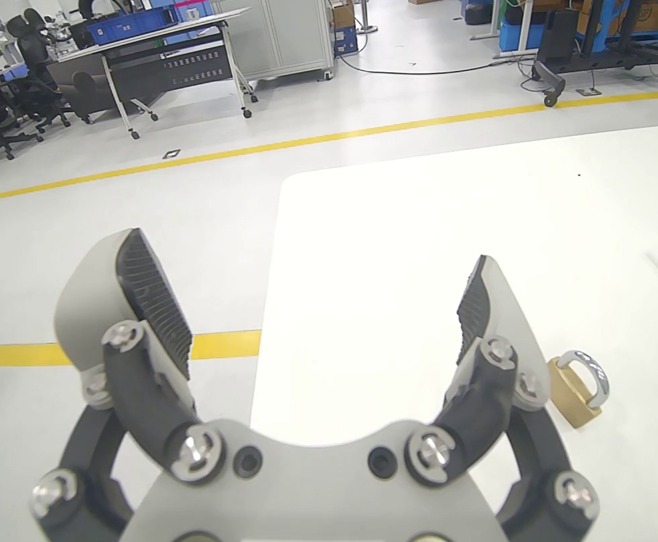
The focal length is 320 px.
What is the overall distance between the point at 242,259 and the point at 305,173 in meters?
1.01

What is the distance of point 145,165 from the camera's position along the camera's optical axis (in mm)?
2240

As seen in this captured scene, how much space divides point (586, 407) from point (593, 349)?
0.07m

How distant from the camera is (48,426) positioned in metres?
1.08

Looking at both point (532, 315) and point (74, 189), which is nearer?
point (532, 315)

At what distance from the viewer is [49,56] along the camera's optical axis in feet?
9.31

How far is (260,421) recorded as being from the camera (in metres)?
0.28

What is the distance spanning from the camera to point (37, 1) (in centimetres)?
280.7

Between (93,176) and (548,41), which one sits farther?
(93,176)

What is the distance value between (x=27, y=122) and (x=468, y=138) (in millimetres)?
4959

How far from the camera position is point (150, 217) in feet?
5.86

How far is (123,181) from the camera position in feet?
7.00

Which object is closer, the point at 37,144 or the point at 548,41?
the point at 548,41

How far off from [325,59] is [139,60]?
1602mm

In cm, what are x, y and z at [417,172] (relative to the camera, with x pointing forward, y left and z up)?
(46.5, -13.2, 14.6)

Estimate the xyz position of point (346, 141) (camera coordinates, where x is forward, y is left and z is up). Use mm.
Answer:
(1996, -116, 832)

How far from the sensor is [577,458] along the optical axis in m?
0.23

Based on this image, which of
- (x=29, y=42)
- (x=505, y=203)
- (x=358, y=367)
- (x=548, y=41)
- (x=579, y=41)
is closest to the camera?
(x=358, y=367)

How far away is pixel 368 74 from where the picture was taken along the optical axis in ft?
8.97

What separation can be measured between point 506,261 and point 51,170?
11.225 ft

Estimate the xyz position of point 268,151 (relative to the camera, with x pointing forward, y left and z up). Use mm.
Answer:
(2068, 405, 798)

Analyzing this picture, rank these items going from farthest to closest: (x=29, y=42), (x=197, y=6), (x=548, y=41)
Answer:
(x=29, y=42), (x=197, y=6), (x=548, y=41)

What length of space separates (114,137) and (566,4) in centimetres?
401.2
